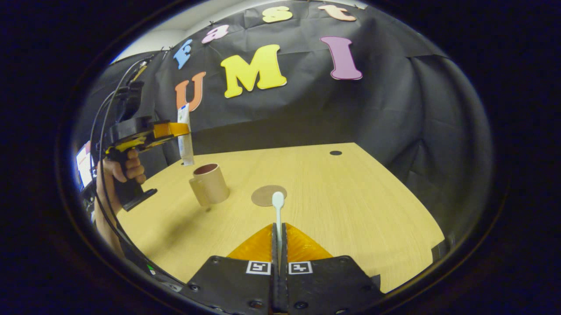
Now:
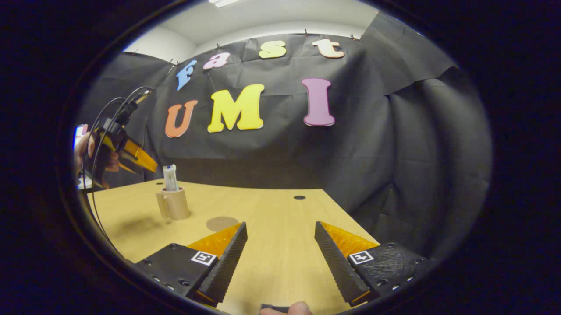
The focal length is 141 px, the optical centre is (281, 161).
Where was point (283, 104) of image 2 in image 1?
[305, 60]
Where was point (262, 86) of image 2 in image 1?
[277, 46]
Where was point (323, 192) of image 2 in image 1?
[357, 146]
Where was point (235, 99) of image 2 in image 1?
[249, 62]
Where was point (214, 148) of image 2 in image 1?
[237, 113]
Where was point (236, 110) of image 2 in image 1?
[252, 72]
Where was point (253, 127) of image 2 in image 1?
[276, 85]
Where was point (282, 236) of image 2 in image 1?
[337, 194]
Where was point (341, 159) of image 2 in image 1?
[371, 113]
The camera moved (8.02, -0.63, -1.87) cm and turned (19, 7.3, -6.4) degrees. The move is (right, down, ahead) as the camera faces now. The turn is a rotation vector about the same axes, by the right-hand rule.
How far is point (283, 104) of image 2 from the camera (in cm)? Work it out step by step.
Same point in image 1: (305, 60)
Lens distortion: too large to triangulate
Estimated depth ≈ 71.1 cm
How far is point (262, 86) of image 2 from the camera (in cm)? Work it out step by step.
Same point in image 1: (277, 46)
Lens distortion: too large to triangulate
Estimated depth ≈ 74.7 cm
